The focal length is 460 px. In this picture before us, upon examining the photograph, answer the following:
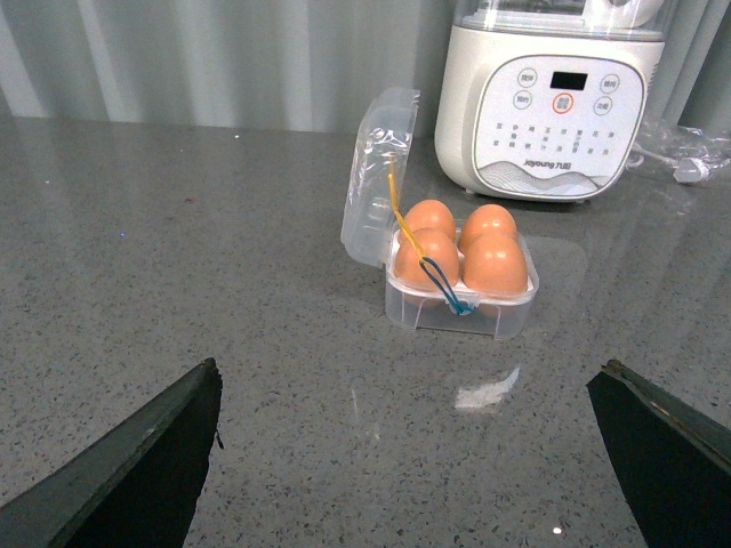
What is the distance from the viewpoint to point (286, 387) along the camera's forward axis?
0.256 meters

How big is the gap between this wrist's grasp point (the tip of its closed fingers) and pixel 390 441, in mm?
140

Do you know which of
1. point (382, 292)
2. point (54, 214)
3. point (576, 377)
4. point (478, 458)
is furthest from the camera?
point (54, 214)

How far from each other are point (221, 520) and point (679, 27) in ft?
2.507

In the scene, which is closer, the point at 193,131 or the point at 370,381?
the point at 370,381

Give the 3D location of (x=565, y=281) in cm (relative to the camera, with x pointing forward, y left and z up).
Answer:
(36.9, -16.3, 0.0)

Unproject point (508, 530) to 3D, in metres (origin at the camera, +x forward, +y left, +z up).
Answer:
(0.193, -0.061, -0.106)

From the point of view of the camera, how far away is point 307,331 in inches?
11.72

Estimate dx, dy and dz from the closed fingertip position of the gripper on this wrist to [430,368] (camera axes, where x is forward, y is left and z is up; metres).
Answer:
(0.172, -0.030, -0.031)

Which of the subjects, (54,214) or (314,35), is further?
(314,35)

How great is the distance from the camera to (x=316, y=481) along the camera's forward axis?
8.21 inches

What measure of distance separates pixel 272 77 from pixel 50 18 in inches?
12.64

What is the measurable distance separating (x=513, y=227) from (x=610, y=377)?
9.61 inches

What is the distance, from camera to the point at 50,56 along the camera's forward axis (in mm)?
676

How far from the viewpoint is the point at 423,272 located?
0.284m

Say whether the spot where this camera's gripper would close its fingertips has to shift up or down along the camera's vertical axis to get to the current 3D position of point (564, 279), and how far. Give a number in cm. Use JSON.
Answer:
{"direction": "up", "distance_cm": 2.3}

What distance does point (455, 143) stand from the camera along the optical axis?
477mm

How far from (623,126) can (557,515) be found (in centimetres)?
36.8

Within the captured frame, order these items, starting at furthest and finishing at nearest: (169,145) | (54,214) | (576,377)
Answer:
(169,145), (54,214), (576,377)

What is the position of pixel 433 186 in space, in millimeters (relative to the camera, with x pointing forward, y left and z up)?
(530, -80, 110)

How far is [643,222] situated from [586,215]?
0.191 ft

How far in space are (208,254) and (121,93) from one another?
488 mm

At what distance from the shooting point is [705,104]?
2.168 feet

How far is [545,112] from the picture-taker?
420 millimetres

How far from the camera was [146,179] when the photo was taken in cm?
51.7

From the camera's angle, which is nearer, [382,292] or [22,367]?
[22,367]

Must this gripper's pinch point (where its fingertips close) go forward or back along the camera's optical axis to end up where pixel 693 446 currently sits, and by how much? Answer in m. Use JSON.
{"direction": "back", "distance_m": 0.028}
